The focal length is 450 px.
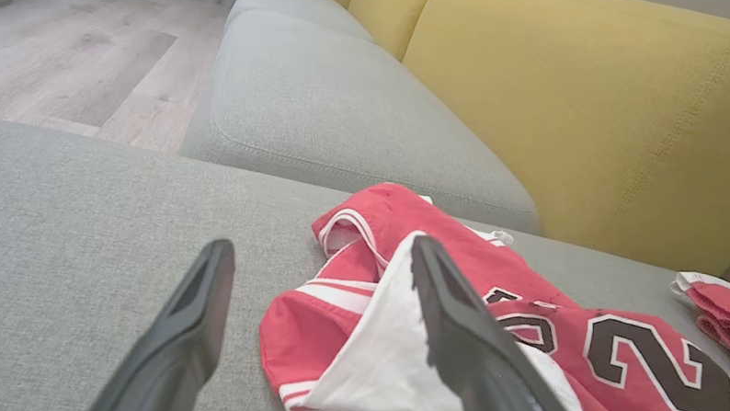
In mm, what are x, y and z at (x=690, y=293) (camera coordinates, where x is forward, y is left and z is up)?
(458, -314, -86)

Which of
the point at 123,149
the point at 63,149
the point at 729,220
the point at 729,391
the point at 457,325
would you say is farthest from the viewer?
the point at 729,220

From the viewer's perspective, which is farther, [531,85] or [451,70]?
[451,70]

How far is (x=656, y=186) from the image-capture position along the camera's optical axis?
0.675 m

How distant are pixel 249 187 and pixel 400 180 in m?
0.288

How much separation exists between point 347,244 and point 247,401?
0.125m

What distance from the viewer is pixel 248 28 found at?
3.699ft

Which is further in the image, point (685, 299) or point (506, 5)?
point (506, 5)

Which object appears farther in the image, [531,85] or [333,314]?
[531,85]

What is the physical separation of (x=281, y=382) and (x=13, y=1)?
235.8 cm

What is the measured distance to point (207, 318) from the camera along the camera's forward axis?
0.260 ft

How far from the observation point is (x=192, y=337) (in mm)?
74

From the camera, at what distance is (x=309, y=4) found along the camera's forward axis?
1940 millimetres

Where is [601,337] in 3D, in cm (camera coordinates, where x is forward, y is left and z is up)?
(26.8, -13.5, -7.6)

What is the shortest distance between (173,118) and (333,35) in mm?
541

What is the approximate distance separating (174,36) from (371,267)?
2210mm

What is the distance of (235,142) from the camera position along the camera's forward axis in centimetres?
57.8

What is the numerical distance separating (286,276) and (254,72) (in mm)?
587

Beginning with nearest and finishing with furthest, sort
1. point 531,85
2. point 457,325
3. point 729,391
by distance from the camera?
point 457,325 → point 729,391 → point 531,85

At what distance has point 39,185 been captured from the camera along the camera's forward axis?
0.299 meters

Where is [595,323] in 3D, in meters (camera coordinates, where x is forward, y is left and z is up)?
(0.271, -0.133, -0.068)

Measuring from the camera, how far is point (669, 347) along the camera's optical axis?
0.879 feet

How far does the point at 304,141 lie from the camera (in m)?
0.613
